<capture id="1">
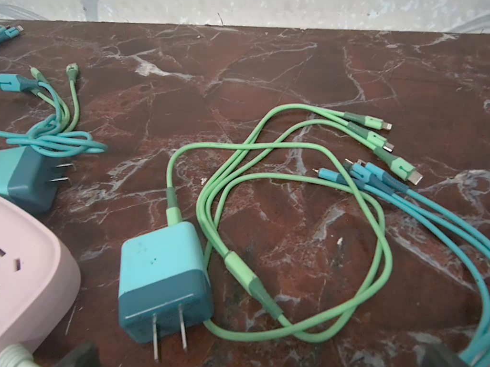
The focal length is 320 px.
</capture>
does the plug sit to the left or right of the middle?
left

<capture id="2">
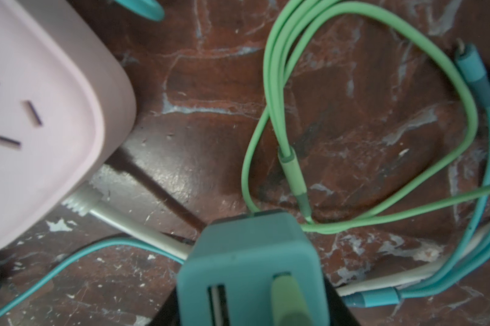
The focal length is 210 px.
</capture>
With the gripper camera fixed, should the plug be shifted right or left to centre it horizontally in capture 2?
left

